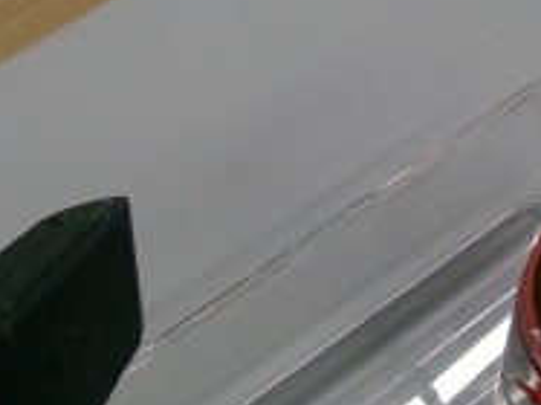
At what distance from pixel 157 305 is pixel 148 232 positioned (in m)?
0.04

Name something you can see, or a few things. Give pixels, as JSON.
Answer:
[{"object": "clear plastic tray", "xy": [418, 186]}]

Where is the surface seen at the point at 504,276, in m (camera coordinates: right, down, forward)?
(0.092, 0.029, 0.238)

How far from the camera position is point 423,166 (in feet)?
0.90

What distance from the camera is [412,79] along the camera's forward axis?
299 mm

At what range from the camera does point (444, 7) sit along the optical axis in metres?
0.32

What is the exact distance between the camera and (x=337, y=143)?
292mm

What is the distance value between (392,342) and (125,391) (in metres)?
0.11

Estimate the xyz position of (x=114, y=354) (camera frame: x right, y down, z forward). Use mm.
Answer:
(-21, 21, 90)

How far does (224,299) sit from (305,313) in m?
0.04

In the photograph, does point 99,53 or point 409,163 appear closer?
point 409,163

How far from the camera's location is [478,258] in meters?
0.24

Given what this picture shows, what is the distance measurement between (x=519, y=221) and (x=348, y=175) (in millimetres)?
77

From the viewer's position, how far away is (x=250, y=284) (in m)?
0.27

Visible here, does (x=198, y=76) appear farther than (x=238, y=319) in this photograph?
Yes

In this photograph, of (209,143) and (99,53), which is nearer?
(209,143)

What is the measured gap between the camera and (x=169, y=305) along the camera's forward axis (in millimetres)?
273

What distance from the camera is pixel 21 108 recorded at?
35.5cm
